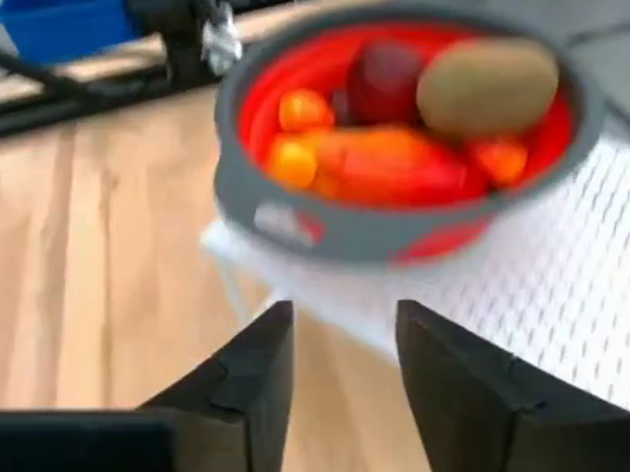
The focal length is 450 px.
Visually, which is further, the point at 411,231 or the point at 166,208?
the point at 166,208

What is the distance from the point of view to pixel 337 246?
0.19 metres

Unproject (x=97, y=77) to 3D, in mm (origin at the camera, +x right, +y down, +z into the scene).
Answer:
(-321, -233, 655)

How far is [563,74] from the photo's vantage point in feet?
0.80

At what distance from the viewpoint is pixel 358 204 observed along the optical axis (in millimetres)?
251

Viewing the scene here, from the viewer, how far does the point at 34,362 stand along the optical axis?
0.40 meters

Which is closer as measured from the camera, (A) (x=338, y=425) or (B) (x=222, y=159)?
(B) (x=222, y=159)

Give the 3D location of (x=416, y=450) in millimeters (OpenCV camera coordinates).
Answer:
(74, 157, 330)

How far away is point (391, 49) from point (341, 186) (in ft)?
0.28

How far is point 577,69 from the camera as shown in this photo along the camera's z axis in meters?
0.24

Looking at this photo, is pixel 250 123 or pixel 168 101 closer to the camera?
pixel 250 123

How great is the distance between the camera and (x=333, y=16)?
0.30 m

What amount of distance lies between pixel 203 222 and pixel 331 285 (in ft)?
0.88

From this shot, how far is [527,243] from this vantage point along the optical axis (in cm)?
26.9

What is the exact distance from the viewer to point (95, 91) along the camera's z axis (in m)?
0.62

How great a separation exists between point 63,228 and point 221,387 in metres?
0.52

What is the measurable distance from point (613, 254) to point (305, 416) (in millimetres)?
238
